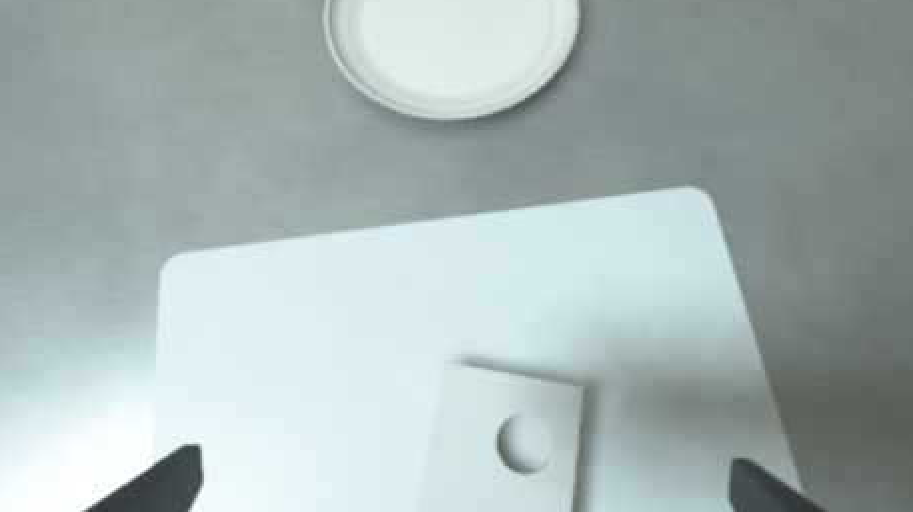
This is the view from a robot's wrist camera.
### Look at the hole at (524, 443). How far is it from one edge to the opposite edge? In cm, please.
2.5

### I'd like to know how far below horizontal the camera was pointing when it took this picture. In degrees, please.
73

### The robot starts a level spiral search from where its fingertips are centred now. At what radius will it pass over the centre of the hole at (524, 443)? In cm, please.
2.6

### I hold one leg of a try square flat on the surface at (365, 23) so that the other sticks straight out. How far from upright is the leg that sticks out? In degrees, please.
4

